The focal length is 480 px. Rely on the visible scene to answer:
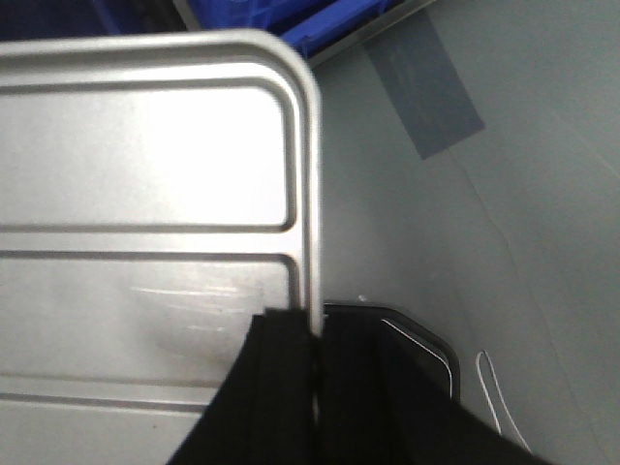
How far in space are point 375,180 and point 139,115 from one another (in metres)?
0.881

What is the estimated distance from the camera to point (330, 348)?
0.097 m

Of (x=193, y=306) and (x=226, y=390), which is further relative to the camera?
(x=193, y=306)

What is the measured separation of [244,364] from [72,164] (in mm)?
81

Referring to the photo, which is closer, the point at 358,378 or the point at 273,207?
the point at 358,378

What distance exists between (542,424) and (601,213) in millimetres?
433

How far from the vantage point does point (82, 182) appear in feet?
0.443

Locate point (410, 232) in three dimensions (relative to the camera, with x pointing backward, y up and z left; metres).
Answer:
(-0.964, -0.031, -0.202)

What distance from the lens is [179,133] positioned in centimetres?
13.2

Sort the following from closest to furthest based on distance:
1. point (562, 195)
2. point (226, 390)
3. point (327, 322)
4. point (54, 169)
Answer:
point (226, 390)
point (327, 322)
point (54, 169)
point (562, 195)

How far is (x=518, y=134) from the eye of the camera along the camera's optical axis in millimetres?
932

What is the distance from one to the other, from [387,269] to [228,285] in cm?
89.5

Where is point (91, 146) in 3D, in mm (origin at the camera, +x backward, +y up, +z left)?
(-133, 19, 60)

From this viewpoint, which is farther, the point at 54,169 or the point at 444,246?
the point at 444,246

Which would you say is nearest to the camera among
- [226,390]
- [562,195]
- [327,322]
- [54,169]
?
[226,390]

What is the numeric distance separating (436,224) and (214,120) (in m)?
0.845

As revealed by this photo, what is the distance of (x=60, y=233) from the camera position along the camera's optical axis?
5.42 inches

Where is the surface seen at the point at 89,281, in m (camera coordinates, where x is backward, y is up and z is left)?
(-0.141, -0.019, 0.064)

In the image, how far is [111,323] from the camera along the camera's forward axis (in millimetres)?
141

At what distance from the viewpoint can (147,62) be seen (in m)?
0.124

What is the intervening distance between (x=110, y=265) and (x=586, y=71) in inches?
42.77

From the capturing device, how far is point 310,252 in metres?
0.128

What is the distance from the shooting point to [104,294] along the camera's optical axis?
141mm
